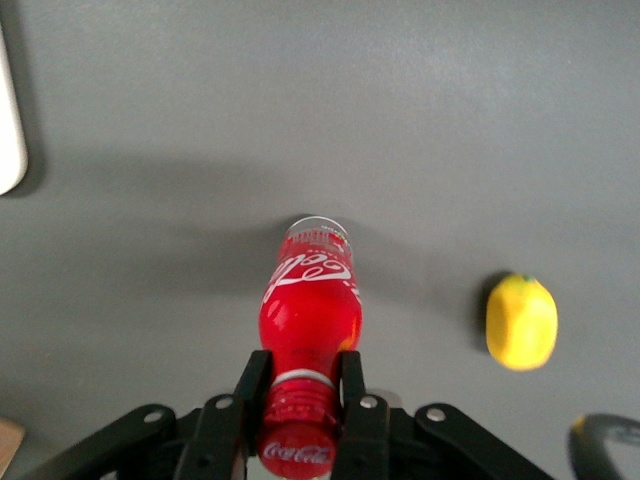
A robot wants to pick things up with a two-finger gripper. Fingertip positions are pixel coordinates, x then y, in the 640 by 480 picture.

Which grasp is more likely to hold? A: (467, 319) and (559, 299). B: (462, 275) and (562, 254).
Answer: A

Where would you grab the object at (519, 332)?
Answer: [[462, 315], [561, 322]]

